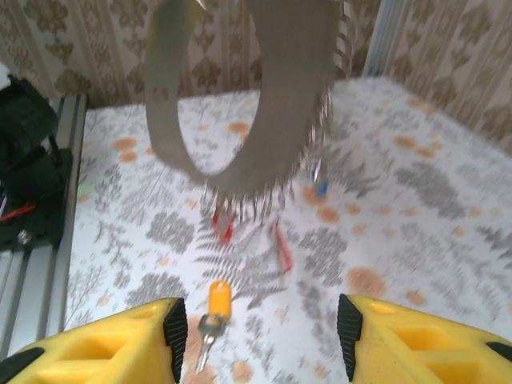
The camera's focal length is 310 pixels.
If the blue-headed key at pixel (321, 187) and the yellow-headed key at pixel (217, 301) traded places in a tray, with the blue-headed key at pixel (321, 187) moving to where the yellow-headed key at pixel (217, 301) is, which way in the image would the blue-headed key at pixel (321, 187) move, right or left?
left
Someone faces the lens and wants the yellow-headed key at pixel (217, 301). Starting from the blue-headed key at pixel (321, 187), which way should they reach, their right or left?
right
